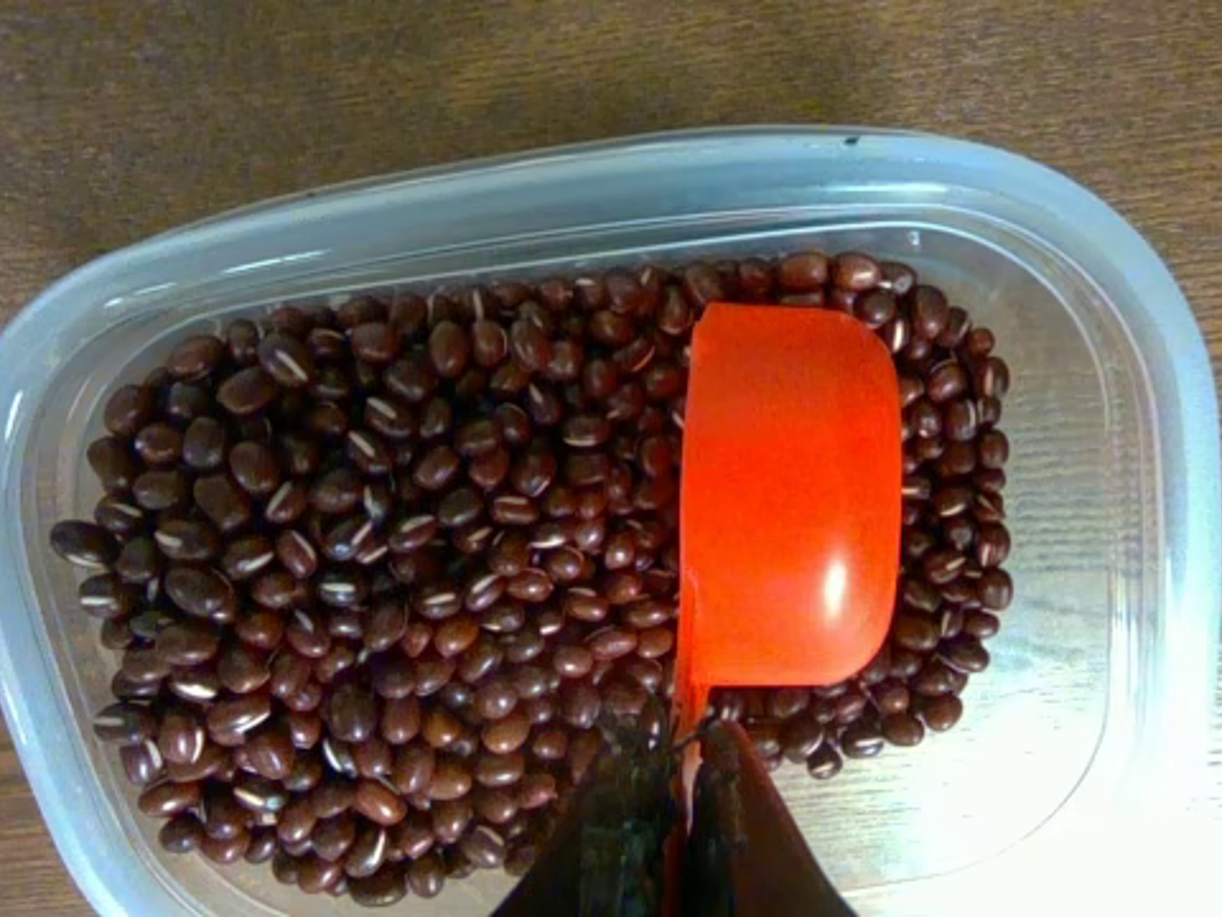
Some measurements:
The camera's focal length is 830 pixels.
Question: Give me a length estimate for the orange scoop at (790, 454). Spell it out.
Answer: Five centimetres.

Question: What is the distance between the camera and the orange scoop at (790, 454)? Spell it out.
Answer: Eleven centimetres.

Question: Looking at the orange scoop at (790, 454), how wide is it? Spell it out.
Answer: Three centimetres.

